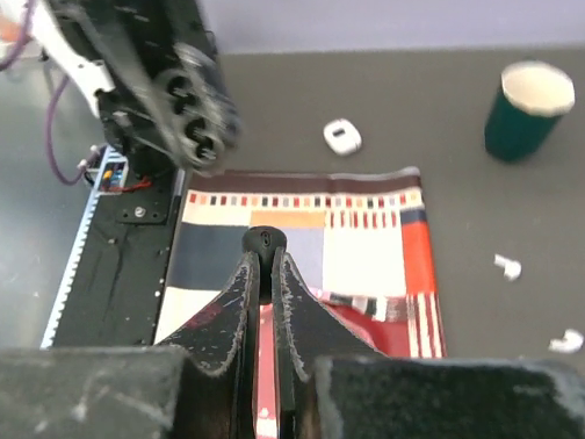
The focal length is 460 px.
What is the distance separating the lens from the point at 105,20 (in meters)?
0.267

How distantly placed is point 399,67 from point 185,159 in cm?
57.4

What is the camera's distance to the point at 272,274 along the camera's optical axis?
0.419 ft

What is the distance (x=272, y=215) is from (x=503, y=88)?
0.325m

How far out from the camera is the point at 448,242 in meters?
0.570

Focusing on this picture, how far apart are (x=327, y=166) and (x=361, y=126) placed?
92 mm

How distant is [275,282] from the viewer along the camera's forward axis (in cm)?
11.8

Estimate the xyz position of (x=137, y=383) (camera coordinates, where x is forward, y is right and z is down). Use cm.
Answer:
(3.3, -1.1, 1.2)

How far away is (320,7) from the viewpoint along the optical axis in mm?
762

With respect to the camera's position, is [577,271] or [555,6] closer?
[577,271]

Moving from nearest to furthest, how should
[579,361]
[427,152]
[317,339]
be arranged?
[317,339] < [579,361] < [427,152]

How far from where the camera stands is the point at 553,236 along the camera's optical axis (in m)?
0.568

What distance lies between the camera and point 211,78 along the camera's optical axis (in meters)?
0.252

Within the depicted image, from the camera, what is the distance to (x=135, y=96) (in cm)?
30.0

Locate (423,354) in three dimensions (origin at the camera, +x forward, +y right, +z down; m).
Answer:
(0.487, 0.137, 0.142)

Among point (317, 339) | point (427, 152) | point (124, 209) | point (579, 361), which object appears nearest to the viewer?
point (317, 339)

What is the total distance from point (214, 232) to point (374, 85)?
355mm

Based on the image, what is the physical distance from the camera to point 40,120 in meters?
0.713

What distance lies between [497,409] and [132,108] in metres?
0.312

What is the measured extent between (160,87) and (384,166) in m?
0.421

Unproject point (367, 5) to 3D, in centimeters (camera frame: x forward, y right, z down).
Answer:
(75.6, 12.6, -36.2)

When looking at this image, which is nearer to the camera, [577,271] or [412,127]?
[577,271]

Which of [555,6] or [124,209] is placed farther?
[555,6]
